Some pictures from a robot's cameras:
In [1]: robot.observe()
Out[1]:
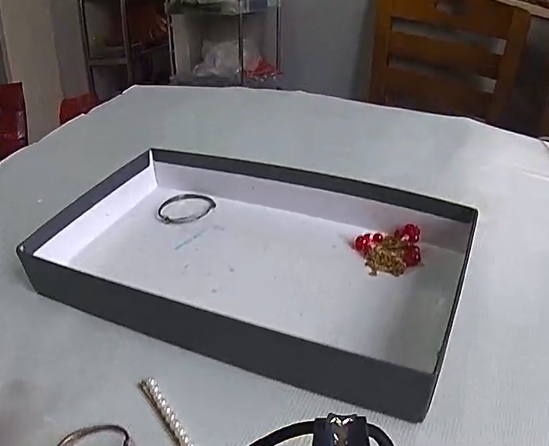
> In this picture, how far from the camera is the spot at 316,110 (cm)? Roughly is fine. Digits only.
63
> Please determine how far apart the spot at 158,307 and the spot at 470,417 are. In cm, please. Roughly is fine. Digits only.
19
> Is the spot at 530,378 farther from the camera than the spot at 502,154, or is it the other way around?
spot at 502,154
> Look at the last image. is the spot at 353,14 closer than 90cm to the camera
No
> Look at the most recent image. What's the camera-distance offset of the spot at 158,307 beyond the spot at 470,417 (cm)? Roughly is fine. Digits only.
4
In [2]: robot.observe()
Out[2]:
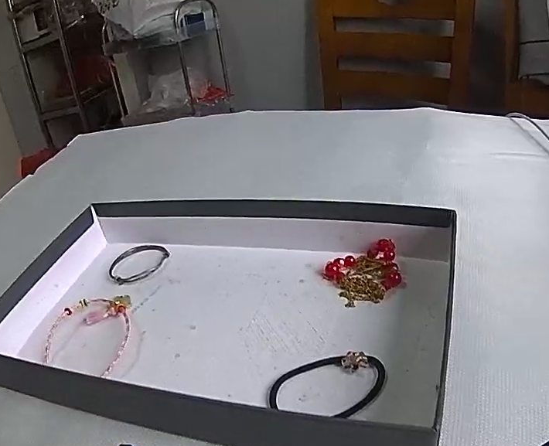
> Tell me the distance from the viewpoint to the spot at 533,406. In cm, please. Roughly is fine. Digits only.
20
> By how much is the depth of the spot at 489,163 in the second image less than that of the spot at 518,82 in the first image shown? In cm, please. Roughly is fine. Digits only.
66
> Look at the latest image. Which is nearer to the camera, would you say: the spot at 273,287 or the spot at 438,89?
spot at 273,287
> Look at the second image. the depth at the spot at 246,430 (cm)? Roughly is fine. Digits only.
20
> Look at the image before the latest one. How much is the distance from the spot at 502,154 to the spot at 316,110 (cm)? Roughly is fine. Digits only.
25
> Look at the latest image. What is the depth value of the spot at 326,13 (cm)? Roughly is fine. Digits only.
120
